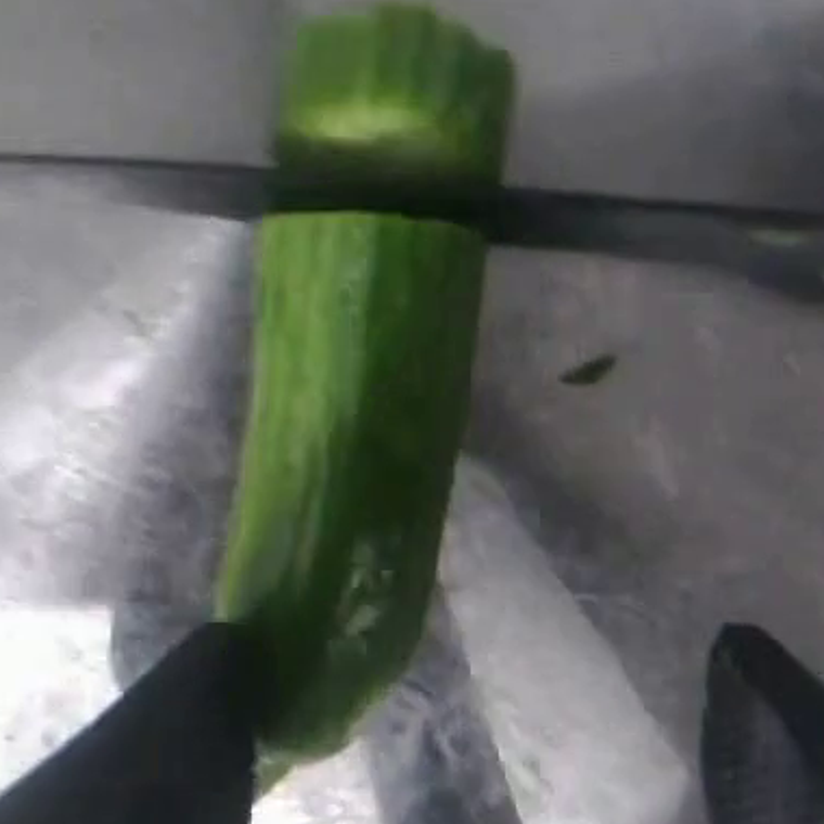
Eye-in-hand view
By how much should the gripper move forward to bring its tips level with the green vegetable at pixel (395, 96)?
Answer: Roughly 1.6 centimetres ahead of the tips.
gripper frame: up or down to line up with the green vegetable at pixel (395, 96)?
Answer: Go up.
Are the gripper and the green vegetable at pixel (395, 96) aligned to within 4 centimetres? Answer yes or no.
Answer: no
